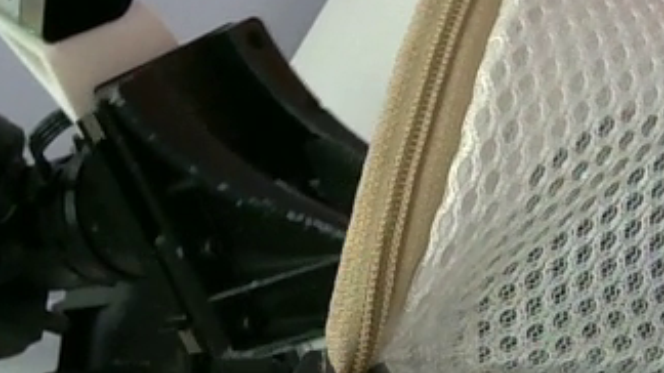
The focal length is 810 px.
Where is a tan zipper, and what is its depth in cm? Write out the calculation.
Pixel: (417, 136)
Edges: (384, 107), (460, 133)
Size in pixels = sqrt((460 - 384)**2 + (133 - 107)**2) = 80 px
Actual size ~ 1.3 cm
Depth = focal length * actual size / size in pixels = 810 * 1.3 / 80 = 13.2 cm
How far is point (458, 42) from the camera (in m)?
0.13
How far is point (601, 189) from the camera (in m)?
0.14
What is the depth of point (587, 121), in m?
0.14
